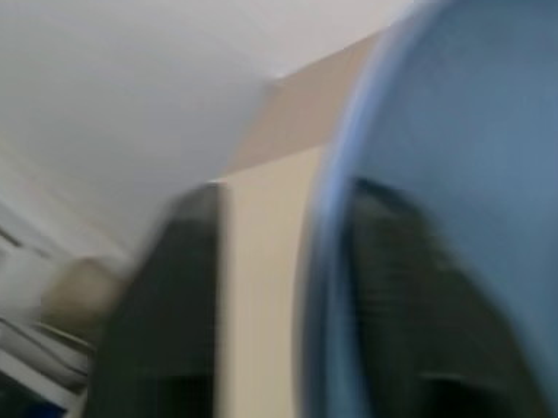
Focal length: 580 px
the spot at (184, 292) depth value: 68 millimetres.
closer one (the spot at (528, 28), the spot at (375, 239)): The spot at (375, 239).
depth reading for the spot at (321, 328): 84 millimetres.
range to the spot at (239, 21): 802 millimetres.
the spot at (389, 306) camera depth: 72 millimetres.
the spot at (177, 12) depth (from camera): 819 millimetres.
